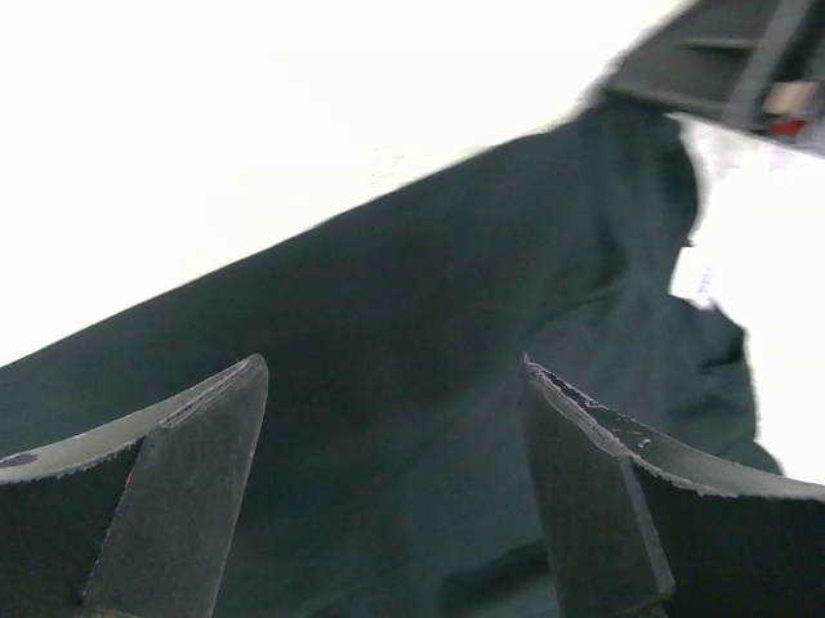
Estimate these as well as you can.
gripper approach distance the white label - 132 millimeters
the white label L/R of the fingertips - right
the black cloth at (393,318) forward distance from tips along the gripper's pointing direction - 48 millimeters
